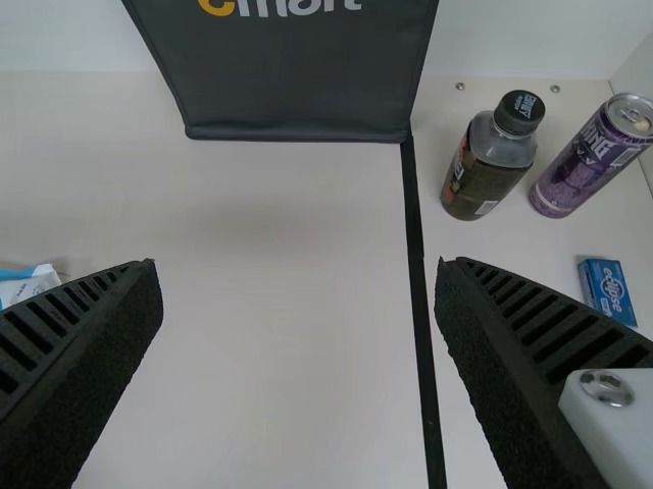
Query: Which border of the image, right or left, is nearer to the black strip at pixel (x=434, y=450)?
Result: Right
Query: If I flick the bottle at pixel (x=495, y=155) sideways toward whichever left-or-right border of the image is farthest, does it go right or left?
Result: Left
